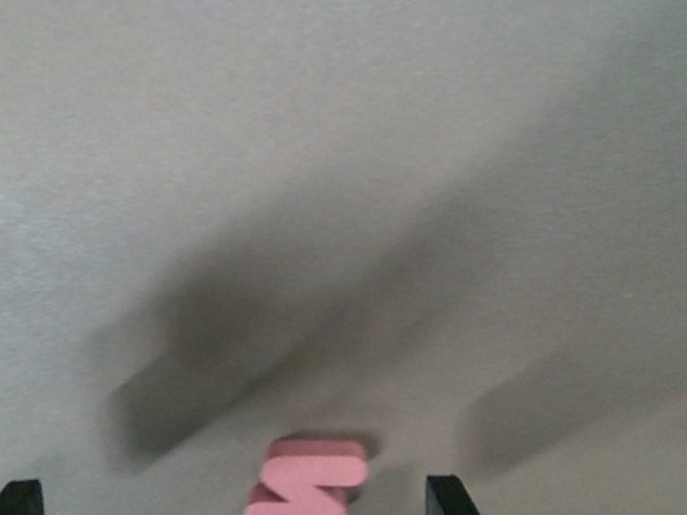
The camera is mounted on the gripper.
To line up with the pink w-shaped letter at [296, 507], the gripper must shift right.
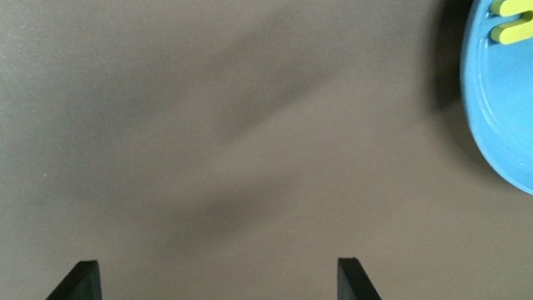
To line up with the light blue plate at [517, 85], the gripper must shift right.
